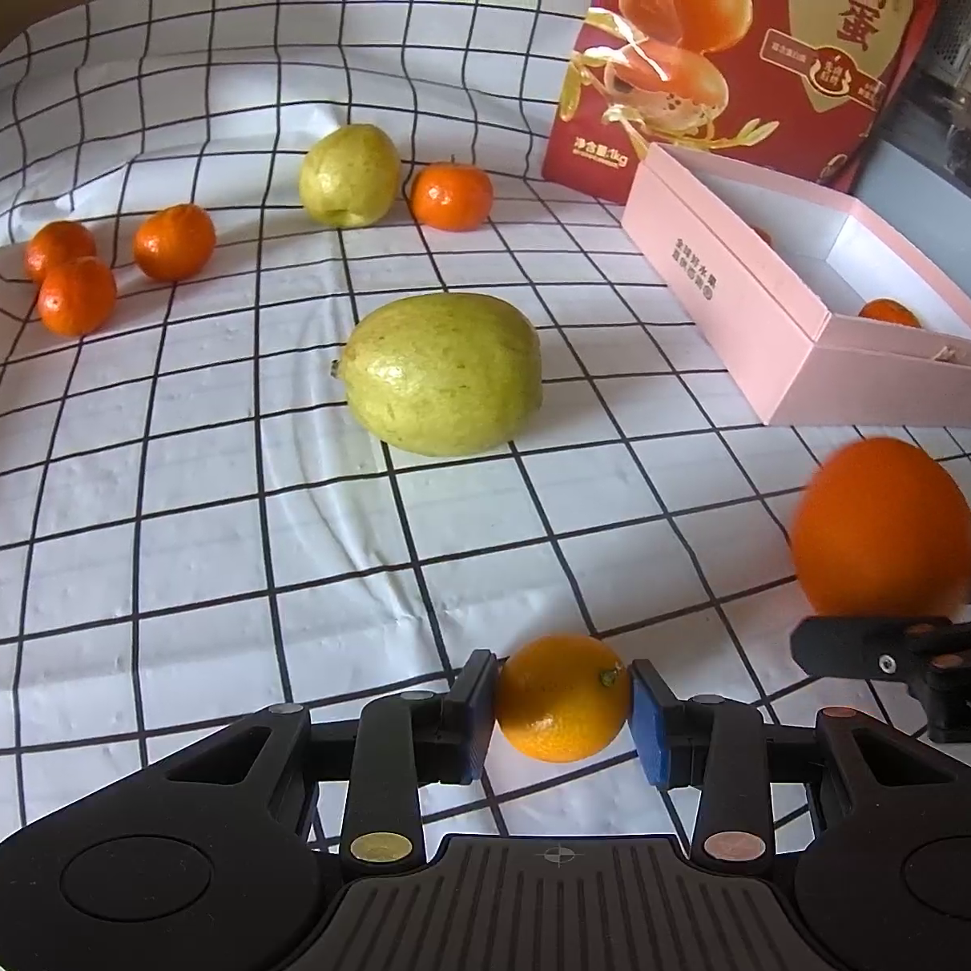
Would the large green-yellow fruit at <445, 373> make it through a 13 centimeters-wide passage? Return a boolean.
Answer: true
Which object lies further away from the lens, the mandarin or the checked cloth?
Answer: the mandarin
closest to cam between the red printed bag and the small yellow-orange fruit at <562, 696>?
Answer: the small yellow-orange fruit
